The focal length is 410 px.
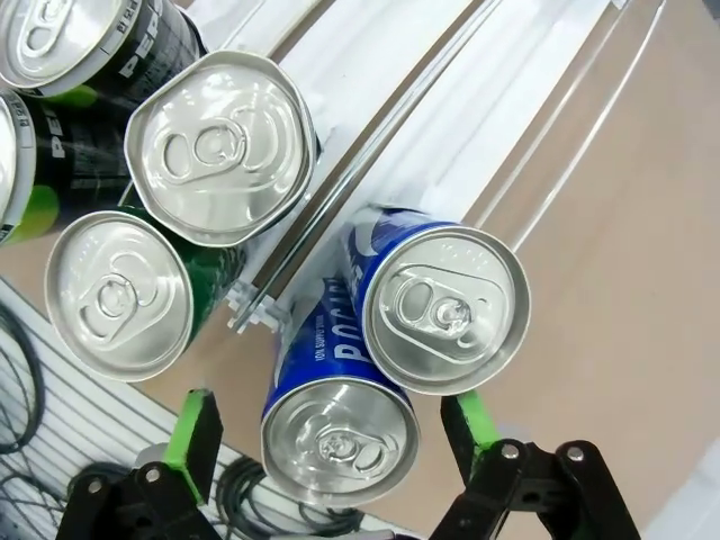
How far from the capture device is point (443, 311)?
4.44 inches

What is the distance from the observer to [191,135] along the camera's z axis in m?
0.094

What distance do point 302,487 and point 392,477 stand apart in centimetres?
3.0

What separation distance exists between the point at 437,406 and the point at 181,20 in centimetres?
27.9

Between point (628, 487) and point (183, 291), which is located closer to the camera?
point (183, 291)

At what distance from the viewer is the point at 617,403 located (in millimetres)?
309

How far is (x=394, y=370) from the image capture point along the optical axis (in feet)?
0.380

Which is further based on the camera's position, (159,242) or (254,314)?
(254,314)

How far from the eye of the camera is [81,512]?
0.069m

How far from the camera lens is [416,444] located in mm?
126

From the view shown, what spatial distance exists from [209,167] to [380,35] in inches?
6.92

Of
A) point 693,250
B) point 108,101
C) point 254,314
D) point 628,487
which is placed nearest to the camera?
point 108,101

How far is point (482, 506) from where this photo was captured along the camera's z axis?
0.077 metres

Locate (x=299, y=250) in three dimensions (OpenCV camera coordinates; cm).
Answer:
(-3.6, -1.7, 24.0)

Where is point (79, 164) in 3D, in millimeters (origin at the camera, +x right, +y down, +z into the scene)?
(-102, -41, 121)

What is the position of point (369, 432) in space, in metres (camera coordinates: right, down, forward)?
(0.003, 0.048, 0.122)

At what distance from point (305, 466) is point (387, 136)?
0.184m

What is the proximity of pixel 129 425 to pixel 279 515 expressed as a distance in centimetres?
21.7

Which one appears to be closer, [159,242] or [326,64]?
[159,242]

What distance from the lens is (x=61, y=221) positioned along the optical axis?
0.124 m

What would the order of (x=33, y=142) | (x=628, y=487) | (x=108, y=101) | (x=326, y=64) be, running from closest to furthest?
(x=33, y=142), (x=108, y=101), (x=326, y=64), (x=628, y=487)

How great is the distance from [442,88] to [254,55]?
0.167 m

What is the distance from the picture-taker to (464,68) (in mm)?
227
